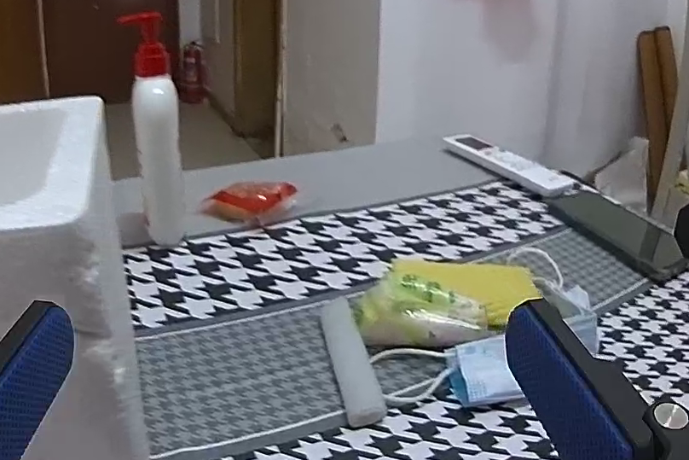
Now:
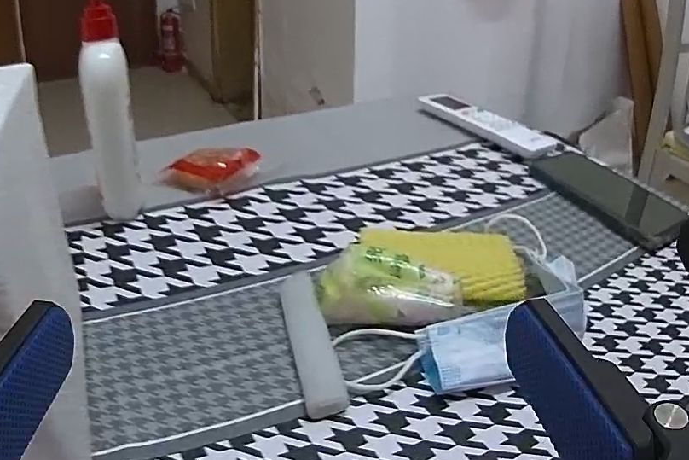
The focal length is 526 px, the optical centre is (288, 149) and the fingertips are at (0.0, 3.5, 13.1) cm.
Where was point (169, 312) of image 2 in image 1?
[216, 332]
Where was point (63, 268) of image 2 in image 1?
[122, 288]
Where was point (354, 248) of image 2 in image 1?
[390, 276]
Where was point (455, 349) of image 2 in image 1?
[481, 367]
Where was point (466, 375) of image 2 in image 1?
[490, 390]
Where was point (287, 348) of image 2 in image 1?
[328, 365]
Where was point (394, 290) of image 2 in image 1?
[426, 314]
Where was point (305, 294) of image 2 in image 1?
[344, 317]
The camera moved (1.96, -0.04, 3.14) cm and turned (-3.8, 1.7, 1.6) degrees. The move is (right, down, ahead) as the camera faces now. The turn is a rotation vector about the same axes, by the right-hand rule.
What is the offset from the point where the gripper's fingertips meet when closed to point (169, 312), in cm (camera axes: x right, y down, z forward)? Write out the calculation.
In image 1: (216, 332)
Lens distortion: too large to triangulate
Estimated depth ≈ 31.9 cm
Right of the camera ≈ -7.6 cm
Down from the camera ≈ 10.4 cm
Offset = (right, down, depth) − fingertips = (-7.6, 10.4, 31.9) − (0.0, 3.5, 13.1) = (-7.6, 6.9, 18.8) cm
Would closing now pinch that exact spot? no
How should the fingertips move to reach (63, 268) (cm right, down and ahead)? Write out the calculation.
In image 1: (122, 288)
Lens distortion: too large to triangulate
Estimated depth ≈ 27.2 cm
Right of the camera ≈ -12.6 cm
Down from the camera ≈ 6.7 cm
Offset = (right, down, depth) − fingertips = (-12.6, 6.7, 27.2) − (0.0, 3.5, 13.1) = (-12.6, 3.2, 14.1) cm
Would closing now pinch that exact spot? no
